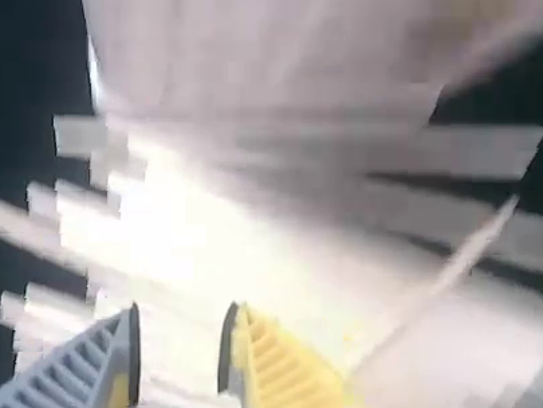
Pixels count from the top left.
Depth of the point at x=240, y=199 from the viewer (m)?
Around 0.234 m.

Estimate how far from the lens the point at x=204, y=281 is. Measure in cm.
Approximately 22.8 cm.

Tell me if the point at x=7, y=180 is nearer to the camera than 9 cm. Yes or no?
No.

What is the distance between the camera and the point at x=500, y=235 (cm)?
25.6 cm.

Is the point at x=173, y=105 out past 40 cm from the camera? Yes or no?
No.

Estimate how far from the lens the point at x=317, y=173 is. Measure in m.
It's roughly 0.244 m from the lens.

